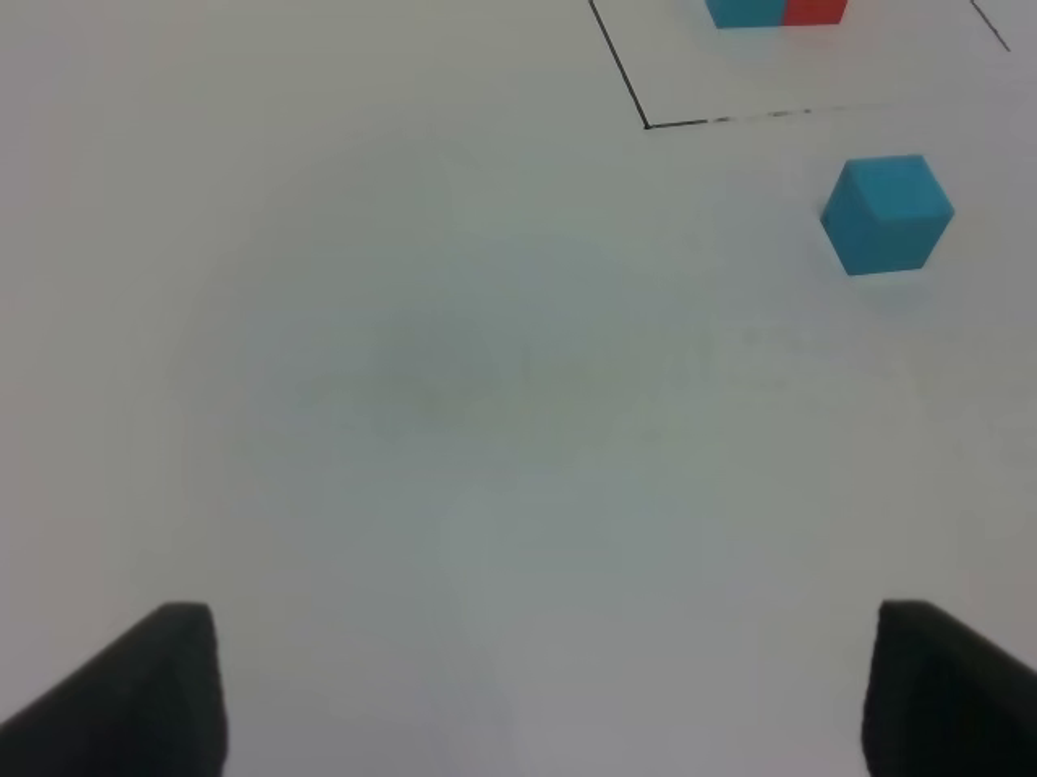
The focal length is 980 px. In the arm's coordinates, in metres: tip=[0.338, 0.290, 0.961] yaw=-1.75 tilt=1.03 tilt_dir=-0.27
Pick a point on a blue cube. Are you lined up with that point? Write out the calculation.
Blue cube: pixel (885, 212)
Where the gripper would land if lowered straight down: below the picture
Gap right in the picture ≈ 0.187 m
Gap up in the picture ≈ 0.276 m
Picture right, in the arm's axes = (cos(yaw), sin(yaw)) = (cos(-1.75), sin(-1.75)) = (-0.178, -0.984)
Picture up, in the arm's axes = (-sin(yaw), cos(yaw)) = (0.984, -0.178)
Move = gap right · picture right + gap up · picture up = 0.187 · (-0.178, -0.984) + 0.276 · (0.984, -0.178) = (0.238, -0.233) m
Target = tip + move = (0.338, 0.290) + (0.238, -0.233) = (0.576, 0.057) m
Distance to move = √(0.238² + (-0.233)²) = 0.333 m
Lined up (within 0.02 m)? 0.333 ≥ 0.02, so no
